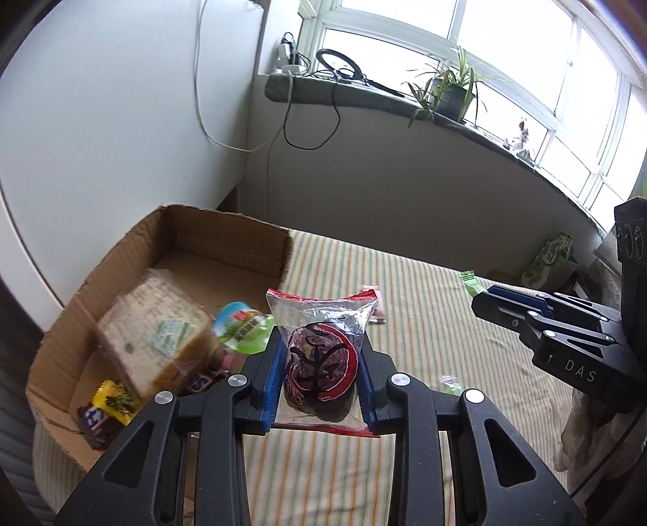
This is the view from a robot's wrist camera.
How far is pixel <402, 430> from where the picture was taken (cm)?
~5.6 cm
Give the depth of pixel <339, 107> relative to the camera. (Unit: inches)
~21.0 in
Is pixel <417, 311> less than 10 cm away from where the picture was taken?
no
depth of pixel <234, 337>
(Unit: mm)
~149 mm
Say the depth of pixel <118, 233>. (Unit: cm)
~24.5 cm
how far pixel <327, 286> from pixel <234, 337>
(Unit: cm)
~15.0 cm
